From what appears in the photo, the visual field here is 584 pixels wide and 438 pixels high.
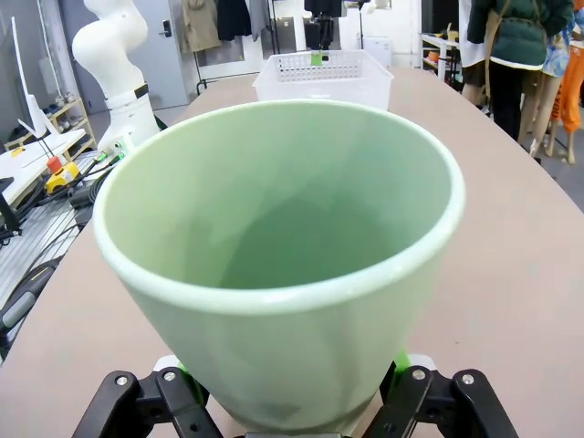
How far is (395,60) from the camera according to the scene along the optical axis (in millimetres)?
3528

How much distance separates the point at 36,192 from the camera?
0.660 metres

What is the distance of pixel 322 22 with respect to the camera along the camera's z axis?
57.9 centimetres

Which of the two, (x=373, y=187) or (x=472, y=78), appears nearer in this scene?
(x=373, y=187)

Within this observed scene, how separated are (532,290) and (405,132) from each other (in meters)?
0.221

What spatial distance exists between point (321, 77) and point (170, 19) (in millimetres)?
3332

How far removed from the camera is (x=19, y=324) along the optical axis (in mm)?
393

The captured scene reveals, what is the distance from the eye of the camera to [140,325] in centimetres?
23.6

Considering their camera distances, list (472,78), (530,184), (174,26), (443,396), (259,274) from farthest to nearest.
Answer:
1. (174,26)
2. (472,78)
3. (530,184)
4. (259,274)
5. (443,396)

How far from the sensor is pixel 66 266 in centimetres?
29.8

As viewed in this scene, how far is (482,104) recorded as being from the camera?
2313 mm

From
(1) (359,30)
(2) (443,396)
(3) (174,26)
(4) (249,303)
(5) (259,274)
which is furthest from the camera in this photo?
(1) (359,30)

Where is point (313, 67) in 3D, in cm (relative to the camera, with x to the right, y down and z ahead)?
(4.7, -36.4, 67.6)

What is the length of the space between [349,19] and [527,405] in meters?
4.053

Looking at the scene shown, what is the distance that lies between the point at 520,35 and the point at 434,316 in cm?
170.2

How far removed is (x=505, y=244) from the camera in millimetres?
262

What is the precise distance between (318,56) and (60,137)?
0.926 m

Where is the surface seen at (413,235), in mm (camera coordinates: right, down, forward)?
(37, 1, 96)

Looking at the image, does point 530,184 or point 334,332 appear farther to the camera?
point 530,184

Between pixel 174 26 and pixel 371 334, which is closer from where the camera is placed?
pixel 371 334

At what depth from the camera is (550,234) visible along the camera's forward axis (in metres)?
0.262

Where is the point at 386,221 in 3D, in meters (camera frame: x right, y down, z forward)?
(0.032, -0.003, 0.110)

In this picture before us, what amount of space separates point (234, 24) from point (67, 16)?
2.609m
